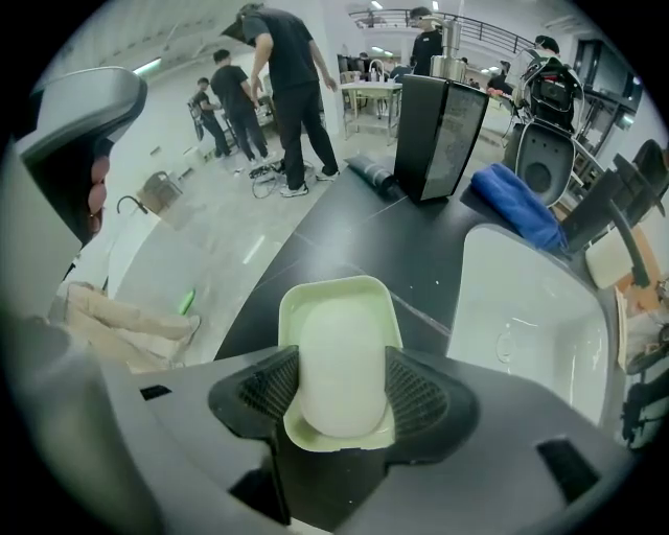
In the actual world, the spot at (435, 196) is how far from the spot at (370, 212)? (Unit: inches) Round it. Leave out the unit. 3
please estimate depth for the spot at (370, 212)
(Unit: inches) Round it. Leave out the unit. 7
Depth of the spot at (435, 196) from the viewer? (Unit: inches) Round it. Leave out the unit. 7
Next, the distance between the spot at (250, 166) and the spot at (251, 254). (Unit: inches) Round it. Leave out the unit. 74
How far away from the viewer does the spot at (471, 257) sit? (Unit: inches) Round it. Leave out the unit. 6
